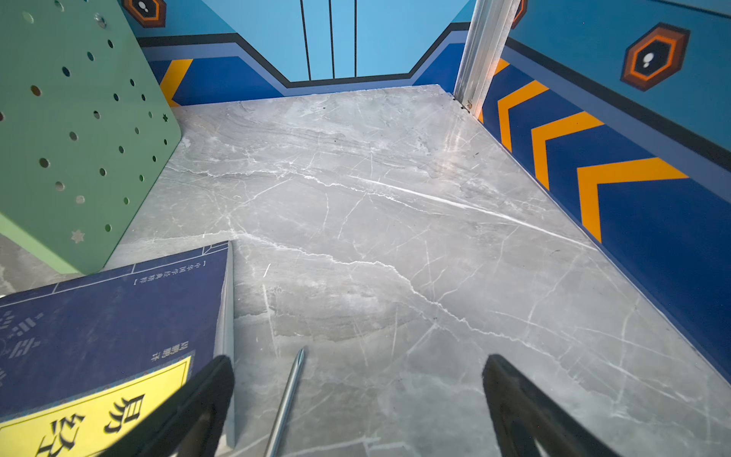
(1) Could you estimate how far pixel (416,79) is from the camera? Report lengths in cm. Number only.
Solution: 43.4
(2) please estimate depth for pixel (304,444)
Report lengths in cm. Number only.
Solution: 13.6
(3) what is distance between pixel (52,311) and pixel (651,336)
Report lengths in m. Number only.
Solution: 0.404
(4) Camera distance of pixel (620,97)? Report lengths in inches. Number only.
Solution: 9.7
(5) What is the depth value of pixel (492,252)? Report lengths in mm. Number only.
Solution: 217
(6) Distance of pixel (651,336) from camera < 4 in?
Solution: no
